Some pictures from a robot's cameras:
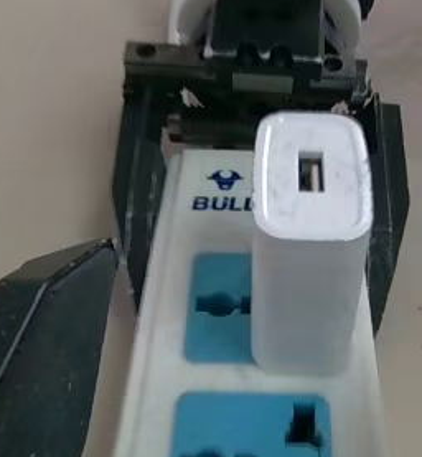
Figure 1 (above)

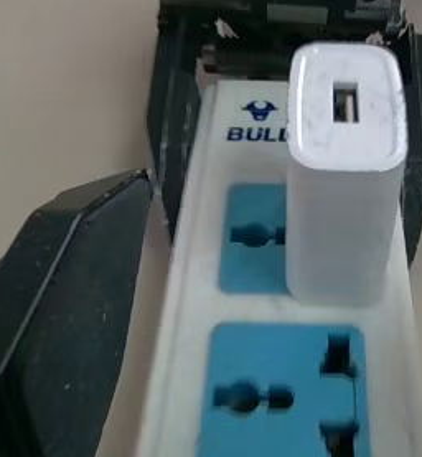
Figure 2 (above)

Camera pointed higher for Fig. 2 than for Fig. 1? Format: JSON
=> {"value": "no"}
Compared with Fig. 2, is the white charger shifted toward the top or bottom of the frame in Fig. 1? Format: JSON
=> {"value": "bottom"}
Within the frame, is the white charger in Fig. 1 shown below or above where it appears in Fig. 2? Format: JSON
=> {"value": "below"}
